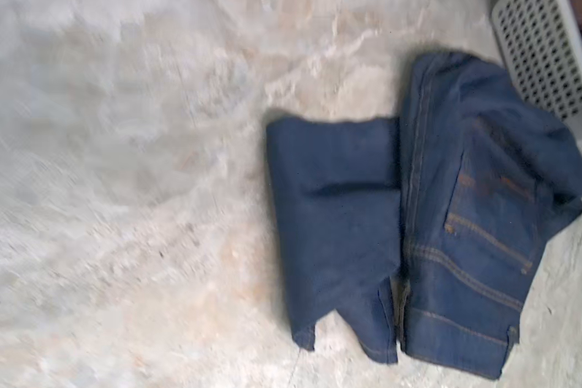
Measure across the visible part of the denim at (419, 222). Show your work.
Actual size ≈ 29.3 cm
Edge pixels: (401, 347), (445, 52)
Size in the image = √((445 − 401)² + (347 − 52)²) = 298 px
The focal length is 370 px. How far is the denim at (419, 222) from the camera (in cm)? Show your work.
Depth = focal length × actual size ÷ size in the image = 370 × 29.3 ÷ 298 = 36.4 cm
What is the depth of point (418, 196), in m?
0.360
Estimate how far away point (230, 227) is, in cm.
32.2
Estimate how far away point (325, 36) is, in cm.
39.8
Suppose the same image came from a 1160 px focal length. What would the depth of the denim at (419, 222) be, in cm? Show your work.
Depth = focal length × actual size ÷ size in the image = 1160 × 29.3 ÷ 298 = 114.1 cm
